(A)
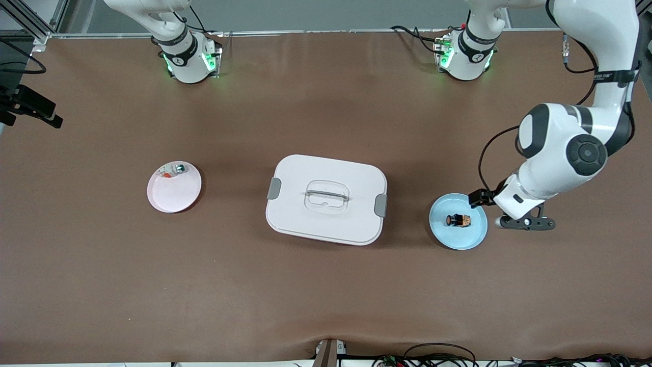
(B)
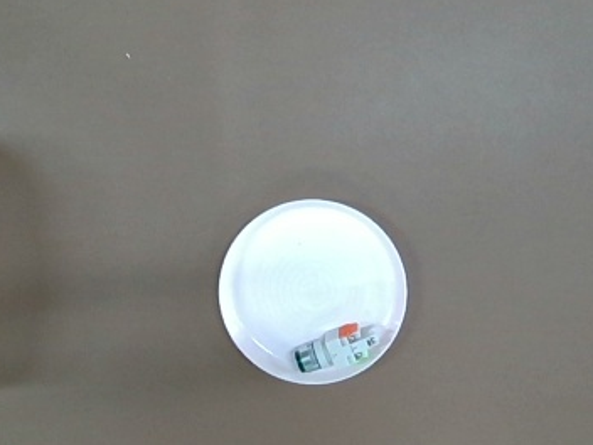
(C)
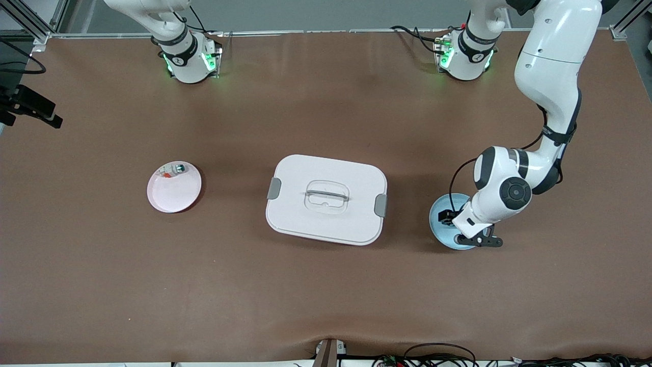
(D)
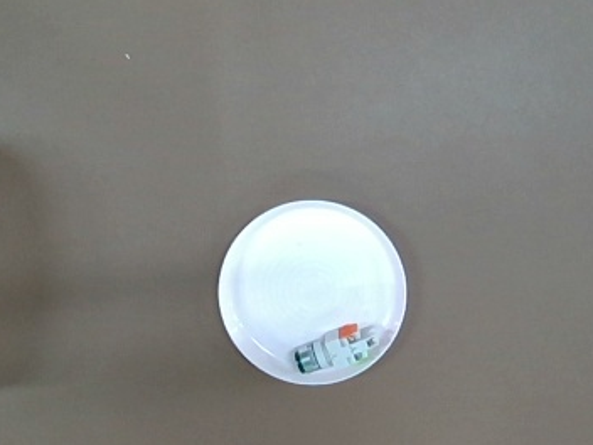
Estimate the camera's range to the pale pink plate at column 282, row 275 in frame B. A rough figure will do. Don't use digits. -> sixty-five centimetres
